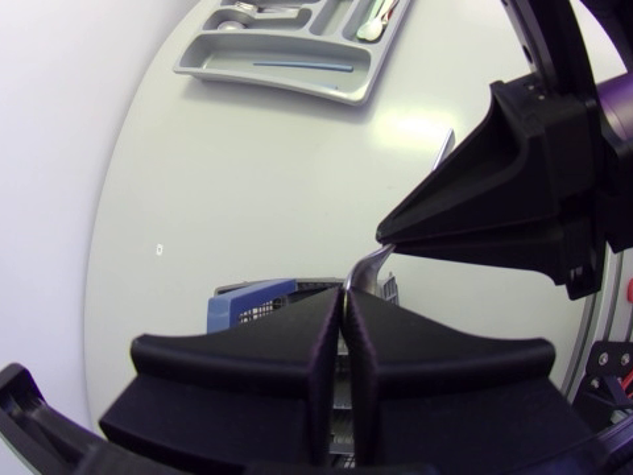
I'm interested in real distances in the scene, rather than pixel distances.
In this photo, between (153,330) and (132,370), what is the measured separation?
0.429ft

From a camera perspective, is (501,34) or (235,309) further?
(501,34)

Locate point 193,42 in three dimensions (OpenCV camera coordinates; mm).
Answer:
(-233, -344, 424)

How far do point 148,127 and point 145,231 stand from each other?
0.216 m

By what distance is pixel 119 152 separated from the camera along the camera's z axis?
21.16 inches

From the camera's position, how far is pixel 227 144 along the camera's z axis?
42.7 cm

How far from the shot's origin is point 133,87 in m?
0.557

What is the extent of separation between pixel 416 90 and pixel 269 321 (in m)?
0.367

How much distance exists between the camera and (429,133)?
1.073 feet

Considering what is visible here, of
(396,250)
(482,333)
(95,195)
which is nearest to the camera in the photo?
(396,250)

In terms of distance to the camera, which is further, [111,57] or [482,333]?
[111,57]

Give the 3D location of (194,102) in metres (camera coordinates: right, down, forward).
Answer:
(-0.225, -0.238, 0.469)

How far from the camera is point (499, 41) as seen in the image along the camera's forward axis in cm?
30.0

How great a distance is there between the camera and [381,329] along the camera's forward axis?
0.059m

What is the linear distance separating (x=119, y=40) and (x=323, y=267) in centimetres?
68.1

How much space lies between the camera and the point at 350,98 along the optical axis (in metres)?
0.331

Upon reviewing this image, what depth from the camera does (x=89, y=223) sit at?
1.783 feet

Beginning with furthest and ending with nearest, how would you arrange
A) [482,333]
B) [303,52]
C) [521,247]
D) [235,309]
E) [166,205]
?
[166,205] → [303,52] → [482,333] → [235,309] → [521,247]

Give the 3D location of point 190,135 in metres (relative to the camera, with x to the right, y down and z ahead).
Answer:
(-0.219, -0.170, 0.459)

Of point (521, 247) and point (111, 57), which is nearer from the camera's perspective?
point (521, 247)

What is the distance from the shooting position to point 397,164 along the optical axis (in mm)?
337

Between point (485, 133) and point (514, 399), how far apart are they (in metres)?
0.110

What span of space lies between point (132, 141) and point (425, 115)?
0.564m
